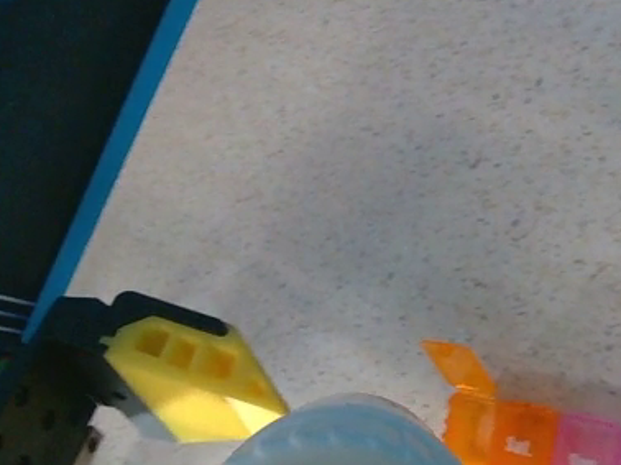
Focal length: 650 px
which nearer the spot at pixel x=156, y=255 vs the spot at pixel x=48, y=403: The spot at pixel x=48, y=403.
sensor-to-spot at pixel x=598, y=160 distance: 328 mm.
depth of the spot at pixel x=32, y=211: 730 mm.
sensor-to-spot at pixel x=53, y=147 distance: 724 mm.
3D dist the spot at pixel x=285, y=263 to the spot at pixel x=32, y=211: 396 mm.
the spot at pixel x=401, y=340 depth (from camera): 377 mm.
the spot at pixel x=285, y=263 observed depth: 468 mm.
